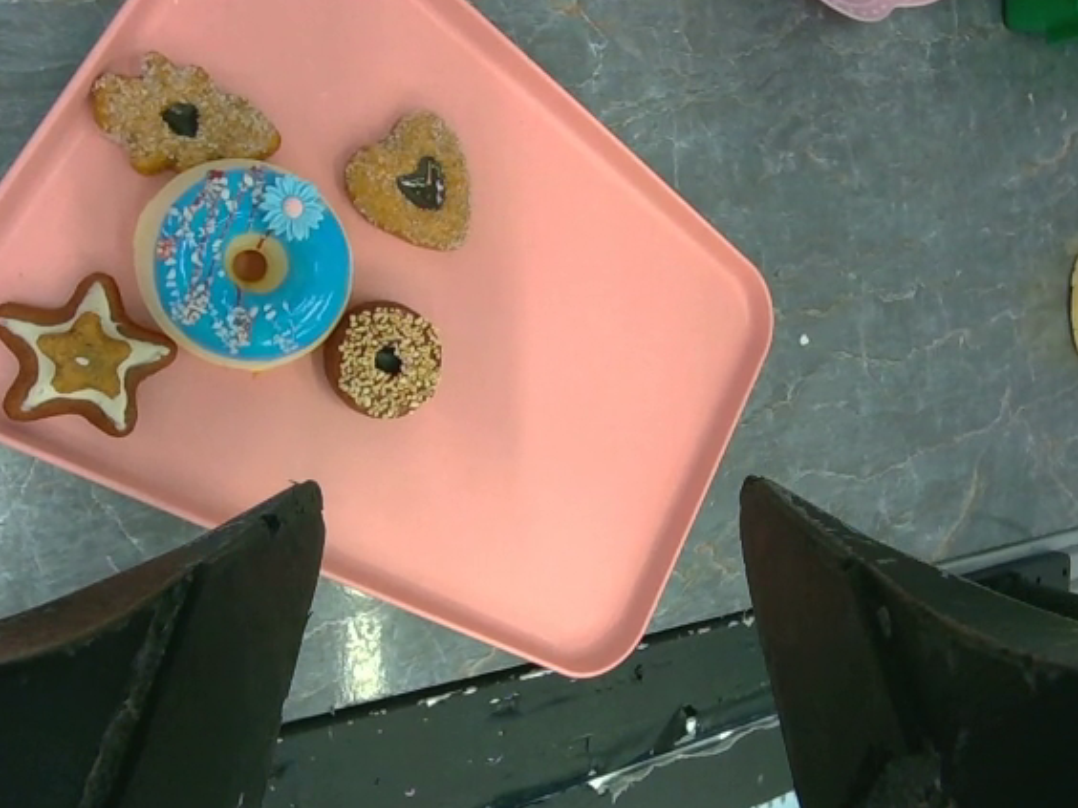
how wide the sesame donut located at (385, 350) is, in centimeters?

roughly 4.3 centimeters

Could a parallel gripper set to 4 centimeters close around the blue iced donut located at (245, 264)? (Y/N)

N

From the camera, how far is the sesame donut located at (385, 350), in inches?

roughly 11.1 inches

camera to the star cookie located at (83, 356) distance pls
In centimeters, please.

roughly 23.0 centimeters

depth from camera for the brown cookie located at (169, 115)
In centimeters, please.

roughly 24.3 centimeters

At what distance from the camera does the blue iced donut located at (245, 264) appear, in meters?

roughly 0.240 meters

